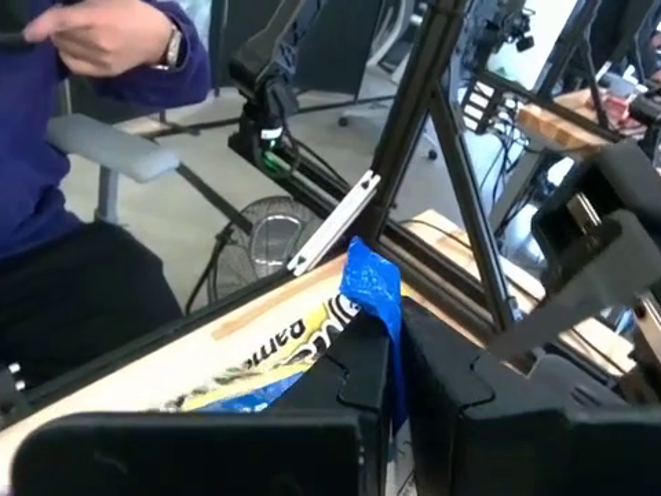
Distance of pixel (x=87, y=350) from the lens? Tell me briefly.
That's 2.0 feet.
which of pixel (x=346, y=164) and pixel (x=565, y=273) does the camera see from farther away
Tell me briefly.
Pixel (x=346, y=164) is further away.
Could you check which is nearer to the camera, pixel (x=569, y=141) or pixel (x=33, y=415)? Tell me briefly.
Pixel (x=33, y=415) is closer to the camera.
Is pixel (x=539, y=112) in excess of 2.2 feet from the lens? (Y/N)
Y
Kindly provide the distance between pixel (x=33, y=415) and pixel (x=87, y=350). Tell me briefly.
Estimated: 1.0 feet.
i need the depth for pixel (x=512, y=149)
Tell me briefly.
It's roughly 5.4 feet from the lens.
